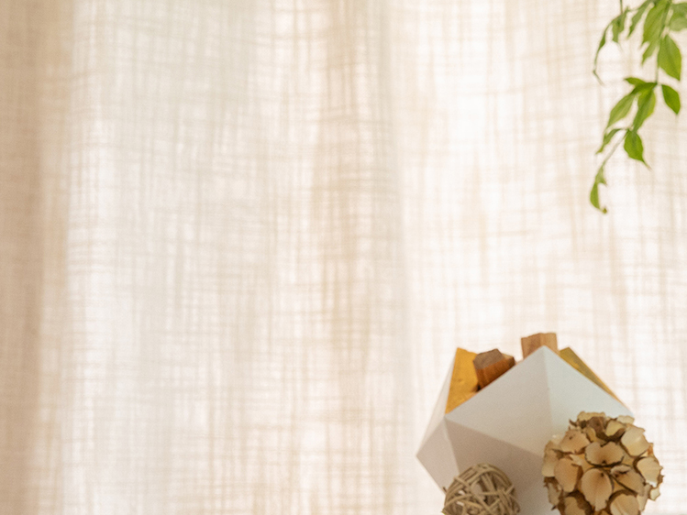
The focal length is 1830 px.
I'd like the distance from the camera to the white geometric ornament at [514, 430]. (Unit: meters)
0.986m

